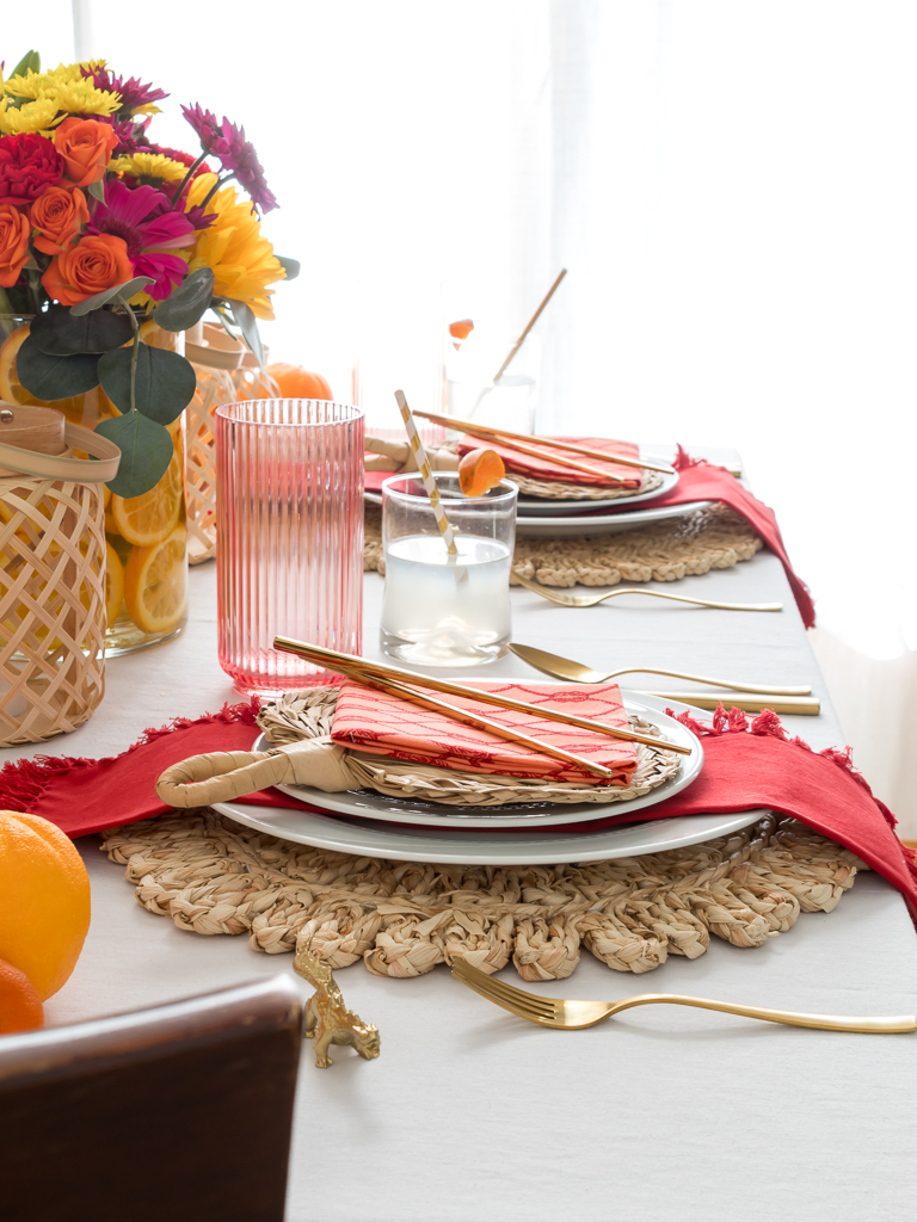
the woven water hyacinth placemat @ (480, 901) depth from viewpoint - 85.8 cm
the gold chopstick @ (457, 689) depth from viewpoint - 95.9 cm
the patterned coral napkin @ (482, 747) depth from viewpoint - 91.1 cm
the white dinner plate @ (481, 841) depth from viewpoint - 88.2 cm
the point at (222, 770) depth from viewpoint - 89.6 cm
the point at (868, 895) depth from viewpoint - 89.9 cm
